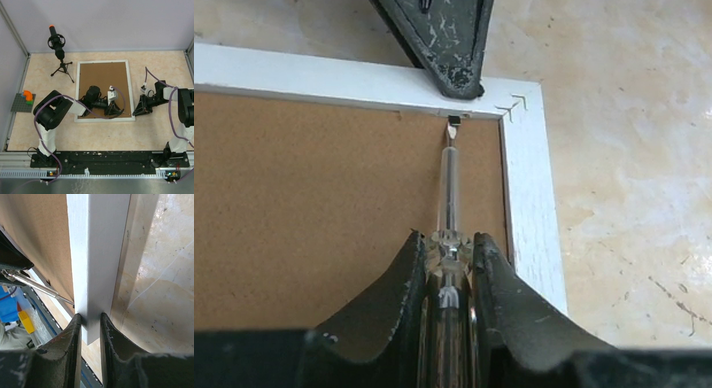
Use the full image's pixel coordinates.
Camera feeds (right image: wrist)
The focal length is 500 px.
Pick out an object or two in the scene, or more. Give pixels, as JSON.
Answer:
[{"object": "clear-handled screwdriver", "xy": [447, 182]}]

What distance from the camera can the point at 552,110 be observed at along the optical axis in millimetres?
229

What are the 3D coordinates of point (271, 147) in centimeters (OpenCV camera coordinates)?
(-6.2, -1.6, 17.0)

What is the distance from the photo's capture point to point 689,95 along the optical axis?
25.2cm

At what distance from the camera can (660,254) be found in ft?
0.693

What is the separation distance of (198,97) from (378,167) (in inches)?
2.64

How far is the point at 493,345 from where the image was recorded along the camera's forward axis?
0.076 meters

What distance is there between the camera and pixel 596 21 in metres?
0.259

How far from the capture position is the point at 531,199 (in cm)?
18.0

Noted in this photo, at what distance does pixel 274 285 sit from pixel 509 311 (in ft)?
0.296

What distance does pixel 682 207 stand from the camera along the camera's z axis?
224mm

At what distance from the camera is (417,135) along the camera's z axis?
0.184 metres

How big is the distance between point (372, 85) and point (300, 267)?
7.1cm

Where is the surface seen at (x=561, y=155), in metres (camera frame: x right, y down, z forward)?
(0.048, -0.017, 0.220)

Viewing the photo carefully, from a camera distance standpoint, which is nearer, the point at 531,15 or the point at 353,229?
the point at 353,229

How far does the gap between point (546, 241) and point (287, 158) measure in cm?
9.4

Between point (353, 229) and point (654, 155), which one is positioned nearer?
point (353, 229)

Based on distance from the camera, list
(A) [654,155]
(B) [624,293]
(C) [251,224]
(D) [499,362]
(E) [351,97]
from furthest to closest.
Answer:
1. (A) [654,155]
2. (B) [624,293]
3. (E) [351,97]
4. (C) [251,224]
5. (D) [499,362]
